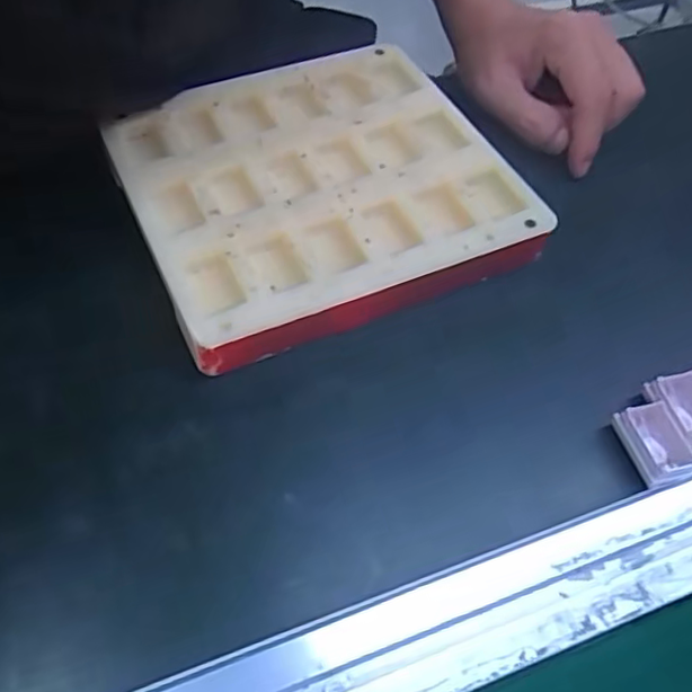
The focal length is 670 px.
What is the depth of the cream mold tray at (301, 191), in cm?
37.1
